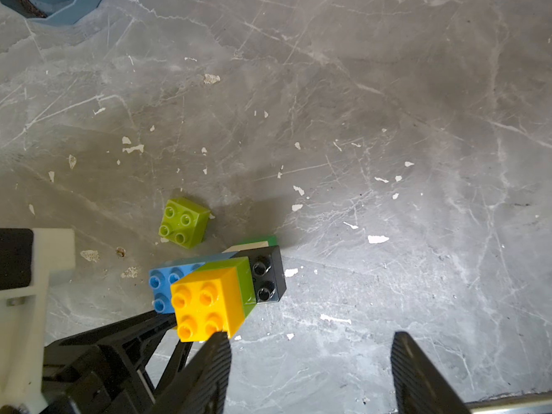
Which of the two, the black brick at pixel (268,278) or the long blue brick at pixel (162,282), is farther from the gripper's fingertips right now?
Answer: long blue brick
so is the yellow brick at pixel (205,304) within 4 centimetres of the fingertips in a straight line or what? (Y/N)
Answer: N
